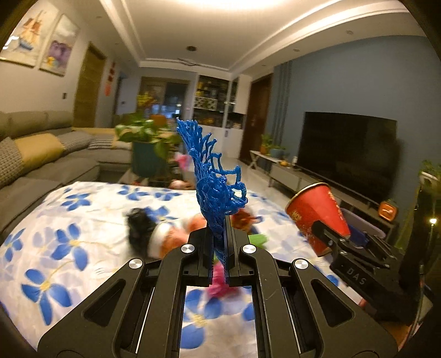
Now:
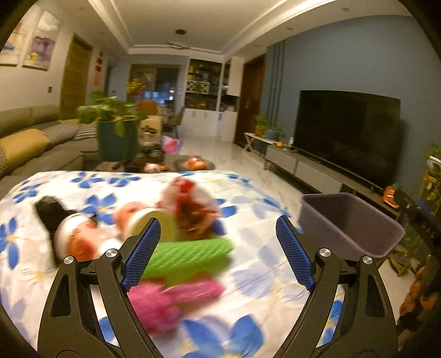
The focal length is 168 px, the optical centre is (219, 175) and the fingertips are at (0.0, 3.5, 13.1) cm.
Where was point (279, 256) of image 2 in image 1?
[292, 246]
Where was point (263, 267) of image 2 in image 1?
[284, 251]
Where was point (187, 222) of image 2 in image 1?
[239, 225]
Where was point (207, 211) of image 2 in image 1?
[251, 218]
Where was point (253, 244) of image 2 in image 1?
[277, 238]
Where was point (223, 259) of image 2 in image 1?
[261, 247]
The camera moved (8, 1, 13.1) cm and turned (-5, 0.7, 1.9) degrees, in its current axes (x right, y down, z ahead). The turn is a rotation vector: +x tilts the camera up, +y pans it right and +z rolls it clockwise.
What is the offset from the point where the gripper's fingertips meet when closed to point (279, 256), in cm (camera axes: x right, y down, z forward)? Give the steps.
In image 1: (292, 246)
Lens distortion: too large to triangulate
Estimated depth: about 19.6 cm
Right of the camera: about 8.0 cm
Down from the camera: about 10.8 cm
Offset = (right, down, depth) - fingertips = (8.0, 10.8, 19.6) - (0.0, 3.5, 13.1) = (8.0, 7.3, 6.5) cm
Is that point where the fingertips would close? no
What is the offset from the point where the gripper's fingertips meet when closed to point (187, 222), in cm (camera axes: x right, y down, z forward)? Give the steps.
In image 1: (239, 225)
Lens distortion: small
Corrected for the turn = (239, 225) rotated by (5, -0.7, -1.9) degrees = (238, 209)
Disparity in x = 238 - 187 = 51 px
Pixels from centre = 238 - 219 = 19 px
Depth = (focal length * move right - pixels from centre * move ahead) / disparity = (168 * 8 - 19 * 13.1) / 51 = (1344 - 248.9) / 51 = 1095.1 / 51 = 21.5 cm
Right of the camera: about -4.2 cm
Down from the camera: about 6.1 cm
Offset = (right, down, depth) - fingertips = (-4.2, 6.1, 21.5) - (0.0, 3.5, 13.1) = (-4.2, 2.6, 8.4) cm
Is that point where the fingertips would close? no
